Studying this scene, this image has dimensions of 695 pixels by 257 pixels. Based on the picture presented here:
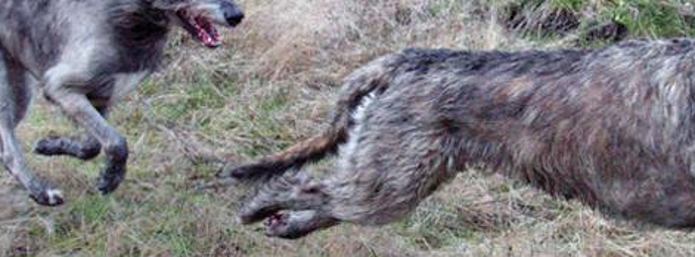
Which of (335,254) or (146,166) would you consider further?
(146,166)

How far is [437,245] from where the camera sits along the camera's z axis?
6.60 m

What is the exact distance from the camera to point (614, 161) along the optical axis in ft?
17.0

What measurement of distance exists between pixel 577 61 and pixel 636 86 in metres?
0.36

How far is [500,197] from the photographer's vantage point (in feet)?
23.0

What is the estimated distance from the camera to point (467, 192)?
7027 mm

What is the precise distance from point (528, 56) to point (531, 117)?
35cm

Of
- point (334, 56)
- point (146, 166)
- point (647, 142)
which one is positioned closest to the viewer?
point (647, 142)

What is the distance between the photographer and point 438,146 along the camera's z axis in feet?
17.8

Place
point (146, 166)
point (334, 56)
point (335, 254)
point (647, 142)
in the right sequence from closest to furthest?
point (647, 142), point (335, 254), point (146, 166), point (334, 56)

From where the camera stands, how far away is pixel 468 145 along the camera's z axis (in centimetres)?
544

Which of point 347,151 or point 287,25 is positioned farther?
point 287,25

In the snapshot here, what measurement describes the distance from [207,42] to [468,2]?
3.14m

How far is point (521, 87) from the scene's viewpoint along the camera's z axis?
17.6 ft

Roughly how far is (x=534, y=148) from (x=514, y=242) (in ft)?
3.87

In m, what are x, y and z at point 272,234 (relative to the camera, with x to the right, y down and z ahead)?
(-0.35, 0.50, 5.91)

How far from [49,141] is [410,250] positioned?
235cm

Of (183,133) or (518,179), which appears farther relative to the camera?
(183,133)

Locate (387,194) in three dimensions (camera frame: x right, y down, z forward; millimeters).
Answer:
(176, 291, 5475)

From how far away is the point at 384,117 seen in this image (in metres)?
5.48

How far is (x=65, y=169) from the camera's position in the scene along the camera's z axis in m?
7.63

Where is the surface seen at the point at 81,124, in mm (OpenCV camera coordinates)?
(-1502, -20, 7176)

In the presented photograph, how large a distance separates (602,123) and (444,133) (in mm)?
700
